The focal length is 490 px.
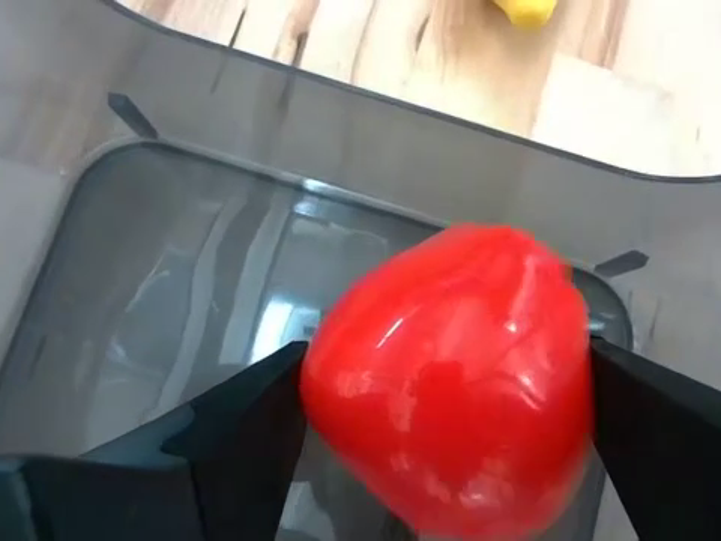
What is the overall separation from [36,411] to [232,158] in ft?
0.293

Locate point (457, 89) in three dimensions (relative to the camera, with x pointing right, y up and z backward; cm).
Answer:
(3.2, 5.9, -15.7)

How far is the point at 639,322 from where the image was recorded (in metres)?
0.145

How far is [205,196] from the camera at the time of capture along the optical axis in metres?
0.150

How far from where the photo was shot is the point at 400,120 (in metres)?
0.100

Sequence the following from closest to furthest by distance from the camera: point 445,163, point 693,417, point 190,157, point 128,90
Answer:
point 693,417 < point 445,163 < point 128,90 < point 190,157

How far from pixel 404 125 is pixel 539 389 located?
0.059 m

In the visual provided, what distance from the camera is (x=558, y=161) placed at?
96 millimetres

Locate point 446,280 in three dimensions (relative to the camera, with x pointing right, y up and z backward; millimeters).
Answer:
(15, -2, -82)

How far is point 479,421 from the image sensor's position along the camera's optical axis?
7.3cm

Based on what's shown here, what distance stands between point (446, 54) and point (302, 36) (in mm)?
47

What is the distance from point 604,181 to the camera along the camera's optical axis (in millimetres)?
97

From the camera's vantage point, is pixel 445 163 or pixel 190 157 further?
pixel 190 157

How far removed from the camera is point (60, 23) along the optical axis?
159 millimetres

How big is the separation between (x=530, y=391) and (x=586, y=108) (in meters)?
0.119

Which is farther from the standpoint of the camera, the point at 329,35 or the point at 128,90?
the point at 329,35

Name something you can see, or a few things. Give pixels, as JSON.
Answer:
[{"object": "clear-grey tupperware", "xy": [135, 257]}]

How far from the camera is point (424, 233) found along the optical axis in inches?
5.83
